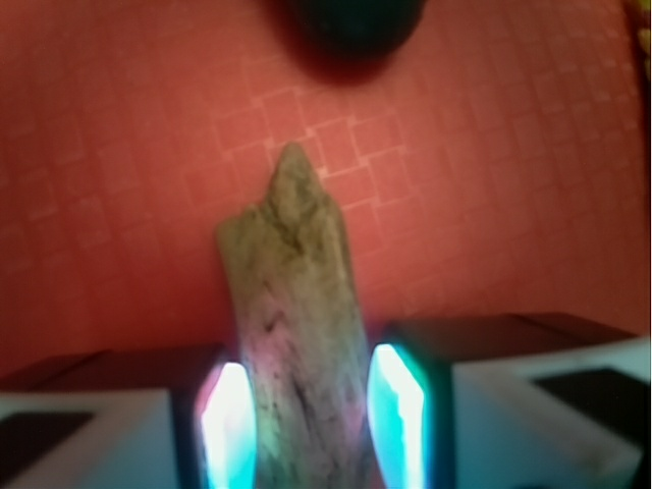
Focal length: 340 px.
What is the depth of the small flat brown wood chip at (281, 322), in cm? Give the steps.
True size ≈ 2.0 cm
Edge pixels: (238, 330), (359, 310)
Size in pixels = √((359 − 238)² + (330 − 310)²) = 123 px
Depth = focal length × true size ÷ size in pixels = 340 × 2.0 ÷ 123 = 5.5 cm
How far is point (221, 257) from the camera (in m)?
0.061
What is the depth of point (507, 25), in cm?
6.8
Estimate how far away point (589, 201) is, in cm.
7.0
